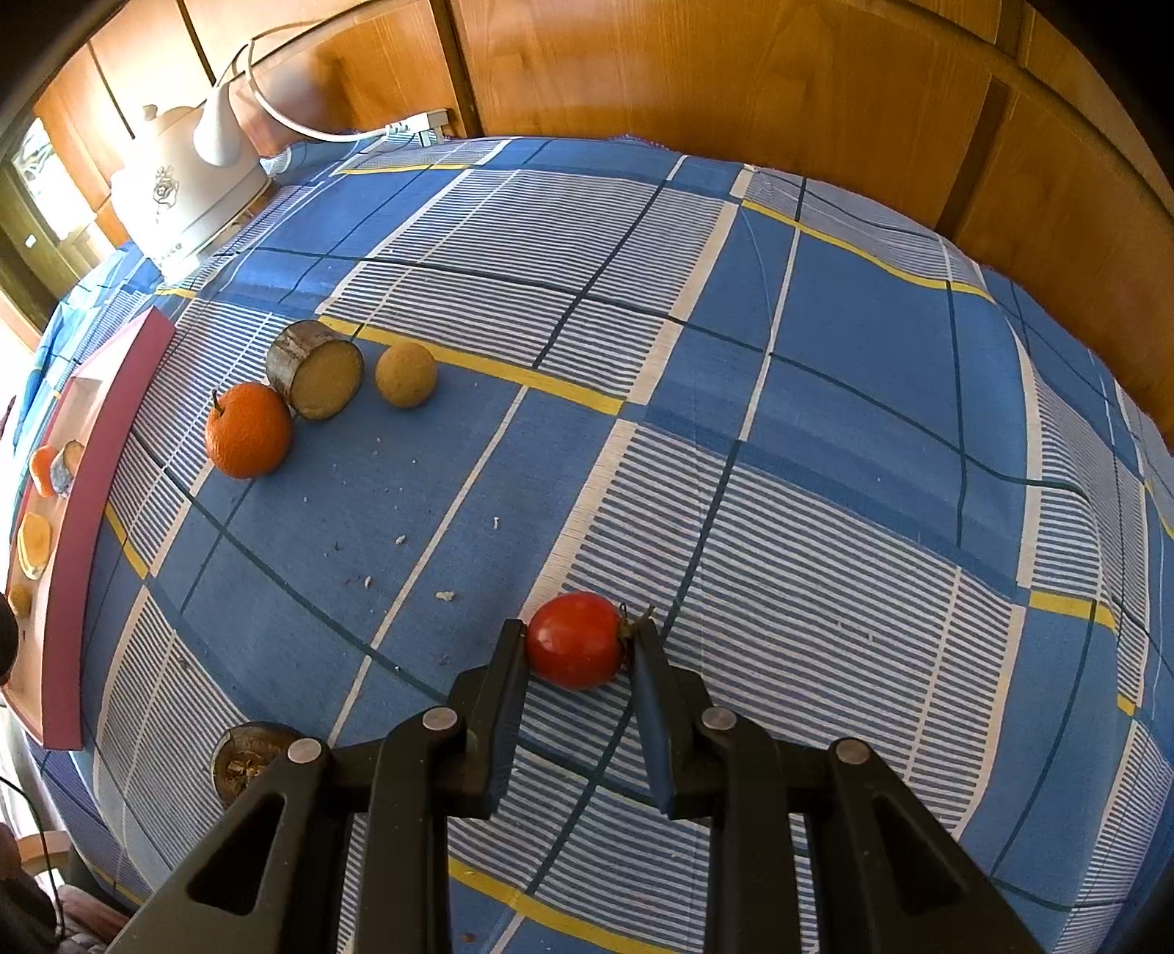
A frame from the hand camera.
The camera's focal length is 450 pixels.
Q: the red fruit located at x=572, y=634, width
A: 2.4 centimeters
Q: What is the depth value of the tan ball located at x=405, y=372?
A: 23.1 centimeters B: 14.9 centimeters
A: B
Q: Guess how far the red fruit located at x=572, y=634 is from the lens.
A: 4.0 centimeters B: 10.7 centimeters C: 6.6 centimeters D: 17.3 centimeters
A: B
